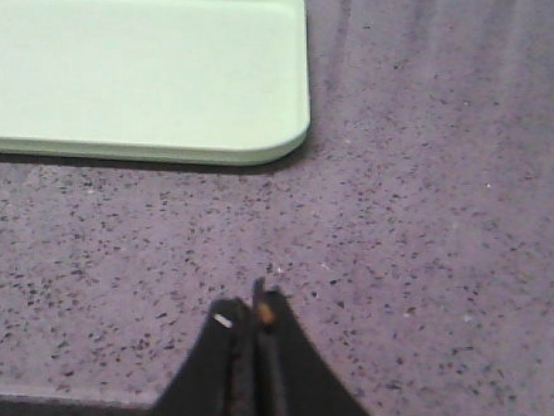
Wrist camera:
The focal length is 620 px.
Is the surface at [364, 58] further back in the scene than the surface at [0, 324]? yes
Compute the norm of the vector from the surface at [405, 339] to the surface at [549, 273]. In centimeters, please. Approximately 6.9 centimeters.
Depth of the surface at [81, 228] minus depth of the surface at [405, 339] in centimeters? It's 3.8 centimeters farther away.
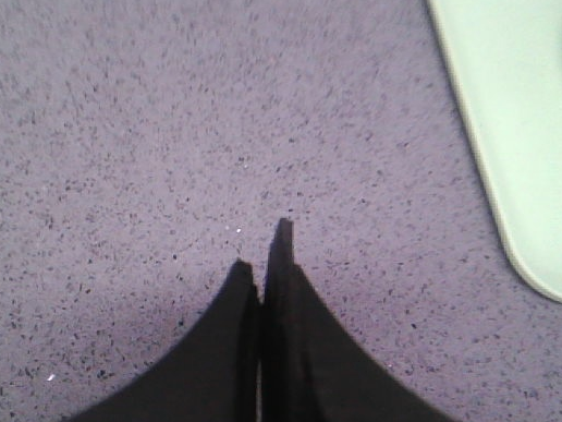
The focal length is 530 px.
Is the surface at [371, 364] further back in the scene than the surface at [446, 322]? no
Compute the norm of the vector from the surface at [182, 22] to the surface at [215, 229]. In centimeters, please. Approximately 14.3 centimeters.
Depth of the surface at [182, 22] minus depth of the surface at [215, 229] in centimeters? It's 5.5 centimeters farther away.
